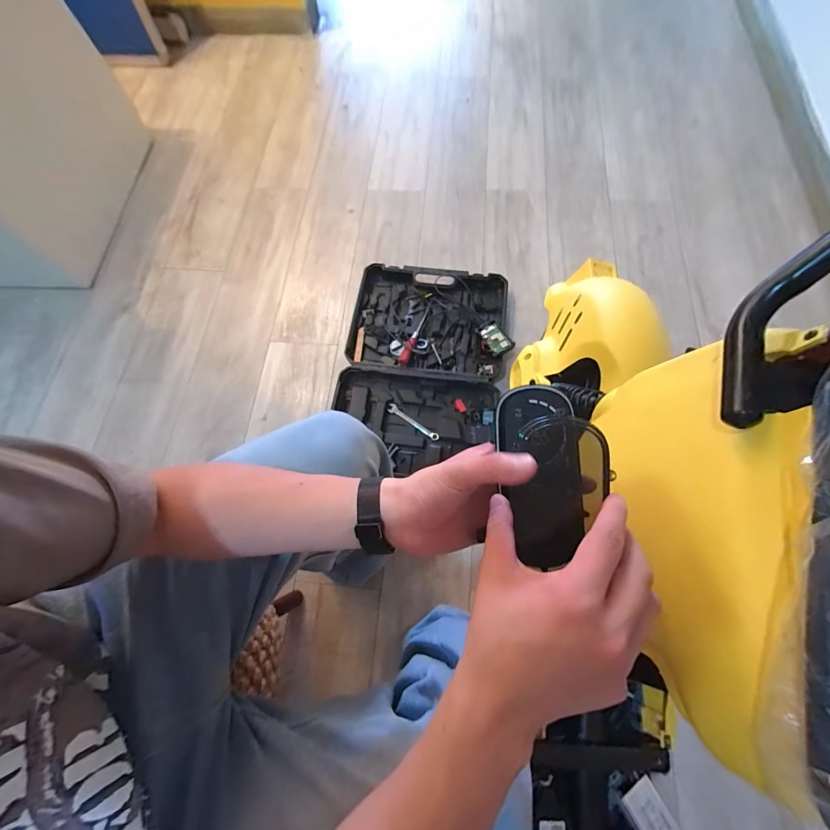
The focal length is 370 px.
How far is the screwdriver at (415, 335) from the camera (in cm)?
99.8
